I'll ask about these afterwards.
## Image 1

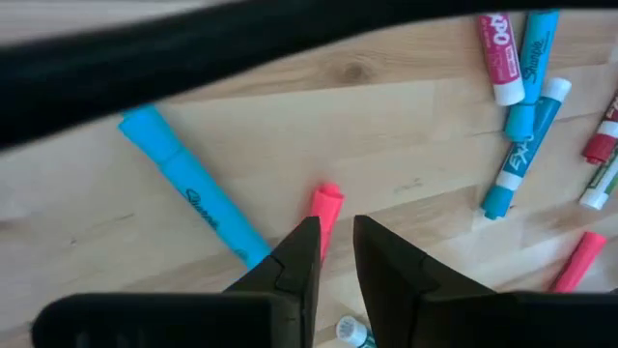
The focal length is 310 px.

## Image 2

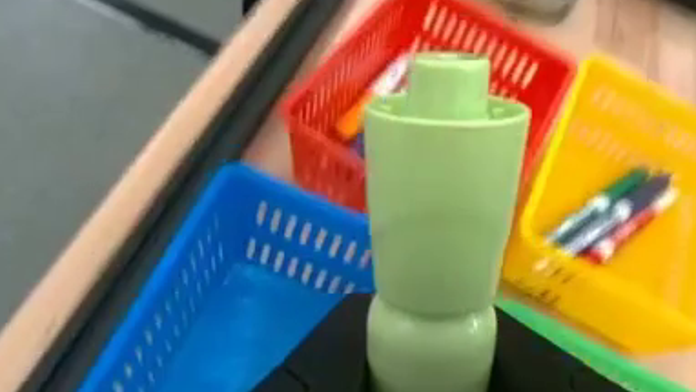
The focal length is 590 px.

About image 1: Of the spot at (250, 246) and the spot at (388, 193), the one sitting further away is the spot at (388, 193).
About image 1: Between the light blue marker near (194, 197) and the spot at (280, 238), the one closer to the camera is the light blue marker near (194, 197).
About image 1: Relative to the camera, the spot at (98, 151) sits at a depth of 14.7cm.
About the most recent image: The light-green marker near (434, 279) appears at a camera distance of 7.0cm.
